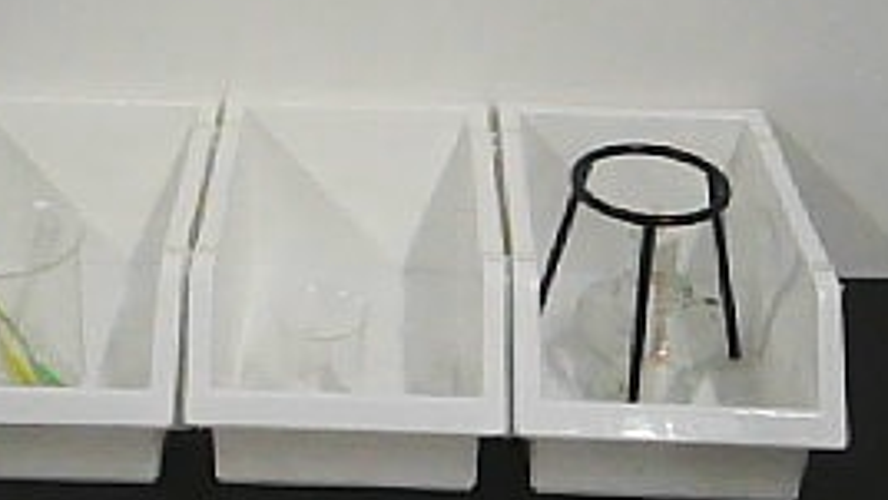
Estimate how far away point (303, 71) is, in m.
0.954
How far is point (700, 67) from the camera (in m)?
0.938
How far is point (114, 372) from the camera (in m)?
0.900
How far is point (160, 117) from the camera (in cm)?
95.9
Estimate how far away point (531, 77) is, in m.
0.946
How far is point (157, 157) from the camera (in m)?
0.963
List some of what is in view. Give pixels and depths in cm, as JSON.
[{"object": "black metal tripod stand", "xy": [690, 210], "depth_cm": 95.2}, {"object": "clear glass flask", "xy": [684, 359], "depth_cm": 88.8}, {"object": "small clear glass beaker", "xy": [323, 326], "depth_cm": 92.8}]
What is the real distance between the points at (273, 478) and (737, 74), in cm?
35.7
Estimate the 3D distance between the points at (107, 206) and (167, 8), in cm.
13.0
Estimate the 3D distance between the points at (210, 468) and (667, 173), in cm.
32.2
